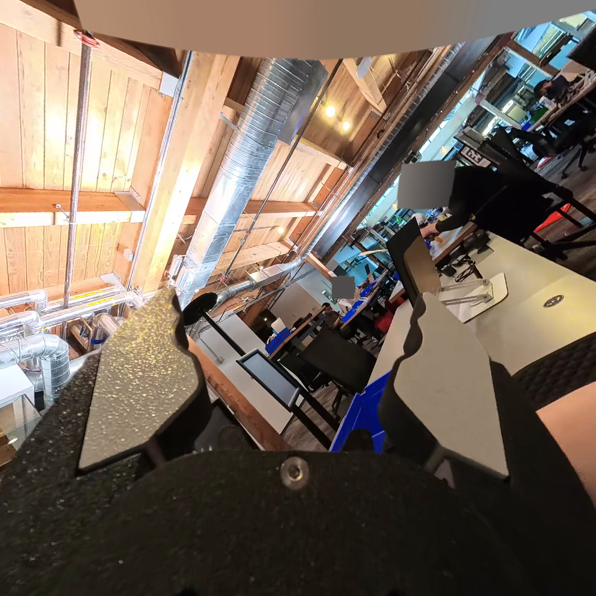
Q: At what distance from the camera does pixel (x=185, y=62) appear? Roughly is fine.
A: Roughly 1.9 metres
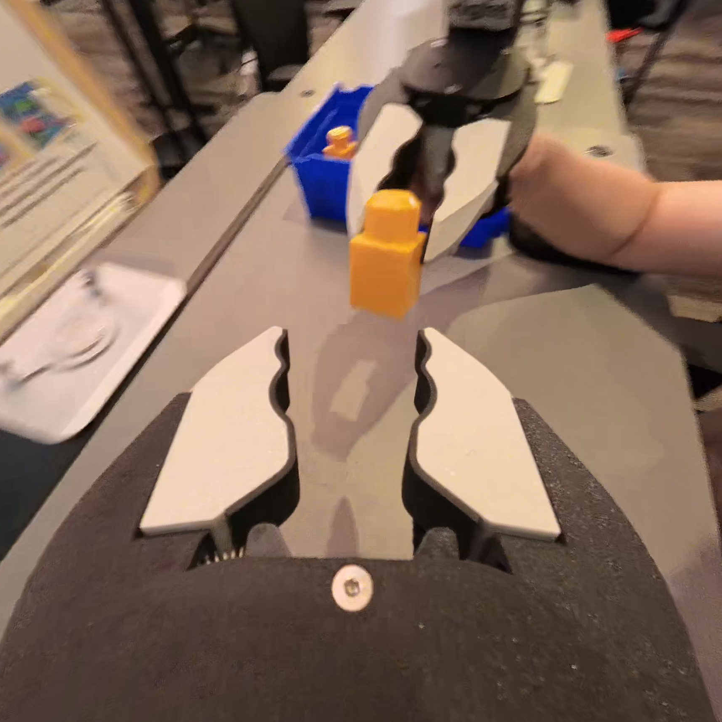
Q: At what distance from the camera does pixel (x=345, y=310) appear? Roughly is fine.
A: Roughly 0.4 metres
